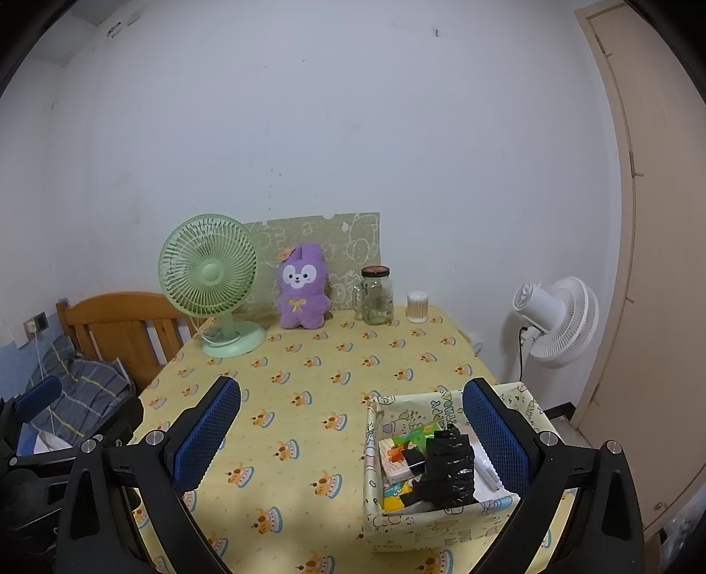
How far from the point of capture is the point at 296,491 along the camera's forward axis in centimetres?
26.8

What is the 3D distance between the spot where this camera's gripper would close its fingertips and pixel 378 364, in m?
0.412

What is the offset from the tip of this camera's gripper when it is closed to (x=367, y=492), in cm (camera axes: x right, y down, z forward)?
(1.2, 11.4, 4.9)

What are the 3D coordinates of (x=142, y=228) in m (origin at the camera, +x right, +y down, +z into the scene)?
(-0.697, -0.250, 0.689)

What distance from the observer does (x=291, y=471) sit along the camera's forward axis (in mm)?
298

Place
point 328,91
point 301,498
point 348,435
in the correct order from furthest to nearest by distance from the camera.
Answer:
point 328,91, point 348,435, point 301,498

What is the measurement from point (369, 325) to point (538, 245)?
0.640 meters

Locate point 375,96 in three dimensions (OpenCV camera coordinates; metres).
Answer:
(0.069, -0.573, 0.596)

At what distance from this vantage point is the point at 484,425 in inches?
3.37

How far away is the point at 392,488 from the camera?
0.229m

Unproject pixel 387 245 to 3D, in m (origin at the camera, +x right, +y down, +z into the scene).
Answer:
(0.103, -0.162, 0.750)

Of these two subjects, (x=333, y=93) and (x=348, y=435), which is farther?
(x=333, y=93)

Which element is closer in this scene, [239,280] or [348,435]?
[348,435]

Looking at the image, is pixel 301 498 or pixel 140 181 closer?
pixel 301 498

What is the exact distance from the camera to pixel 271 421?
39.1cm

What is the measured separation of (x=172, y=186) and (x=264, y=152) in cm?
31.7

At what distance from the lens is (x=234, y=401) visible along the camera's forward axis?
0.332 feet

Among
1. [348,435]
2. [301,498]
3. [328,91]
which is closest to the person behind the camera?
[301,498]

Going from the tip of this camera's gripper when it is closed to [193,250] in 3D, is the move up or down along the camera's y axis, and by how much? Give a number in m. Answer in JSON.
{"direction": "up", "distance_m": 0.138}

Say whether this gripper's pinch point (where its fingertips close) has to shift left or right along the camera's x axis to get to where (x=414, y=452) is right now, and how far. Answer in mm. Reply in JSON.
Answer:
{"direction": "right", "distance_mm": 63}

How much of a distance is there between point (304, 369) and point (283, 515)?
313mm

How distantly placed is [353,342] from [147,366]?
856 mm

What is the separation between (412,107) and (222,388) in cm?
80.8

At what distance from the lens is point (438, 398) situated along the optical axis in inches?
11.24

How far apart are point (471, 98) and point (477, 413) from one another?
881 mm

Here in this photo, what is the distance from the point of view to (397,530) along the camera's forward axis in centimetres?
14.5

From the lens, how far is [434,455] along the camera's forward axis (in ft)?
0.659
